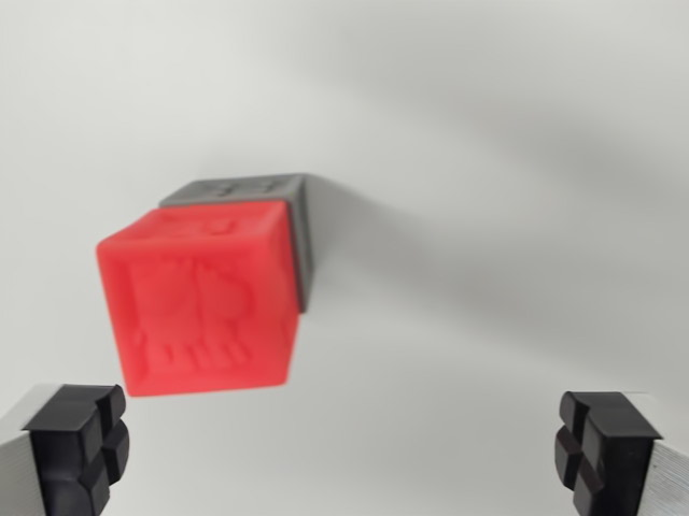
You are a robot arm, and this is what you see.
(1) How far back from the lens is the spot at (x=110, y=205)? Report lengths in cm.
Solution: 27.0 centimetres.
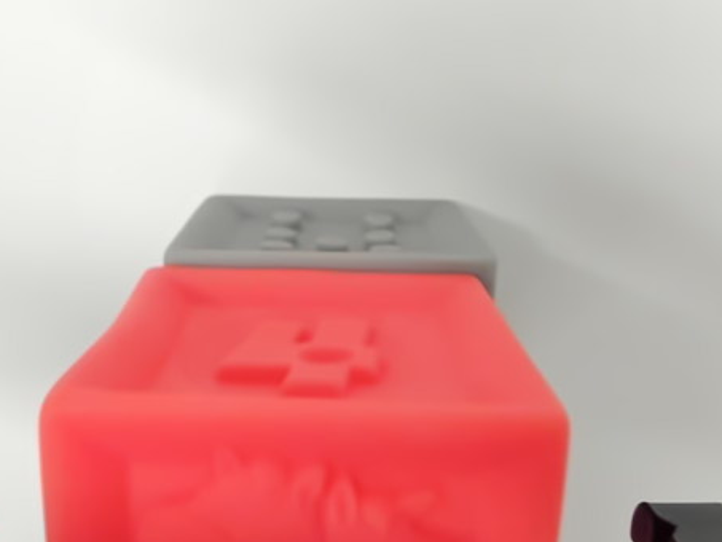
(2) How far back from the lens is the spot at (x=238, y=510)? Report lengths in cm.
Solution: 8.2 centimetres.
